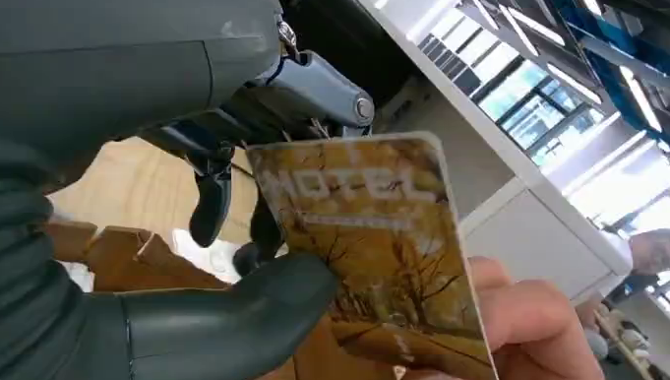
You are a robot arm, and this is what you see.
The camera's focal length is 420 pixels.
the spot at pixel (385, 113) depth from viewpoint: 28.5 inches
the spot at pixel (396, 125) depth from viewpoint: 29.0 inches
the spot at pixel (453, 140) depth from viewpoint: 24.4 inches
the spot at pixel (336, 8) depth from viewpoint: 23.9 inches
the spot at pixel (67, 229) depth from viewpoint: 7.9 inches
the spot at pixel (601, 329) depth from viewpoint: 70.8 inches
